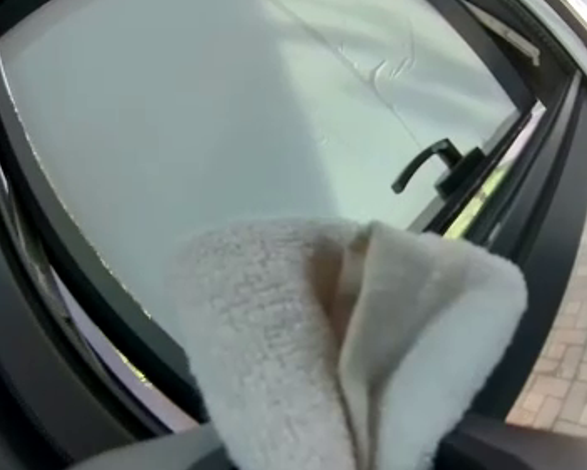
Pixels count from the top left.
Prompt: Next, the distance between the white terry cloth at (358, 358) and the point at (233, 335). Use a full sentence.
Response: Measured point to point, the white terry cloth at (358, 358) and the point at (233, 335) are 3.7 centimetres apart.

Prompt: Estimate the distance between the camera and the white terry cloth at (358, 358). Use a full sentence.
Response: The white terry cloth at (358, 358) is at a depth of 6.6 centimetres.

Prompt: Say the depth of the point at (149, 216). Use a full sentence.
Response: The camera sees the point at (149, 216) at a depth of 21.9 centimetres.

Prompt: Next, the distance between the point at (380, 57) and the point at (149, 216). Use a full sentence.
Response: The distance of the point at (380, 57) from the point at (149, 216) is about 39.2 centimetres.

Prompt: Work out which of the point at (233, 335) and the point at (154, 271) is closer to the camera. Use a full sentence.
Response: Checking the point at (233, 335) against the point at (154, 271), the one with less depth is the point at (233, 335).

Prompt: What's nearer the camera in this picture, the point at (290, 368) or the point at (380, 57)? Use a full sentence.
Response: Depth-wise, of the point at (290, 368) and the point at (380, 57), the nearer is the point at (290, 368).

